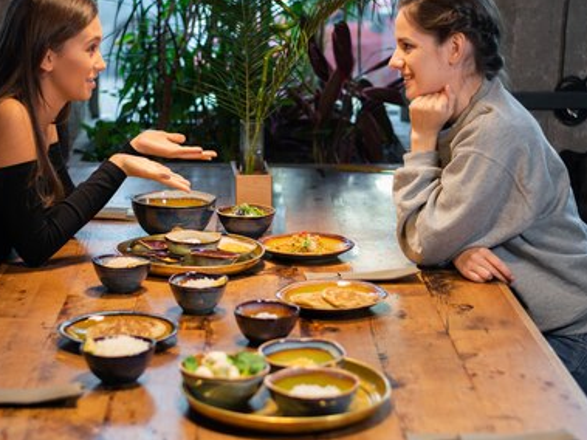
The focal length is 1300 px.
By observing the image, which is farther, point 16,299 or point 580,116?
point 580,116

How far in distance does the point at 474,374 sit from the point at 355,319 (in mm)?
344

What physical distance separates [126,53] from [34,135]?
223 centimetres

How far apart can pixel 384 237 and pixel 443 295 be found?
1.77 feet

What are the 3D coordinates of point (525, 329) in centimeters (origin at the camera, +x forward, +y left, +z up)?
(230, -41, -19)

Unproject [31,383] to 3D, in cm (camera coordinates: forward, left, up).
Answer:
(198, 40, -25)

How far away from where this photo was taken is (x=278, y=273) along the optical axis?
2.70m

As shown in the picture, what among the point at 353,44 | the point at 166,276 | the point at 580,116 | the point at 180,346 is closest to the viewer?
the point at 180,346

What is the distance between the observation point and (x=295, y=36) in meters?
3.38

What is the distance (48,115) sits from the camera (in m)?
2.99

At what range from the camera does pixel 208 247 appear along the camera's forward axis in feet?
9.08

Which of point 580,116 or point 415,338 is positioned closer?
point 415,338

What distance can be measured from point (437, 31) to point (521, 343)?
0.82m

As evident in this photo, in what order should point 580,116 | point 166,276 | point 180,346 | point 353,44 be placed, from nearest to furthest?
point 180,346 < point 166,276 < point 580,116 < point 353,44

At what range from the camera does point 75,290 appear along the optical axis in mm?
2524

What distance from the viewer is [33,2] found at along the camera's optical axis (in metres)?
2.91

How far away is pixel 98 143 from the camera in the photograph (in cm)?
482

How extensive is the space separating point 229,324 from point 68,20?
38.3 inches

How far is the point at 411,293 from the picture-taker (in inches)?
99.9

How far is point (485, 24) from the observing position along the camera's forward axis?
276 centimetres

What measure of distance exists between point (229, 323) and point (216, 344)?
127 millimetres

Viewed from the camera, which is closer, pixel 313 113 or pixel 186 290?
pixel 186 290

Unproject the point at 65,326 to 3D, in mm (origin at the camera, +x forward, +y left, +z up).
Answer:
(2197, 385, -179)
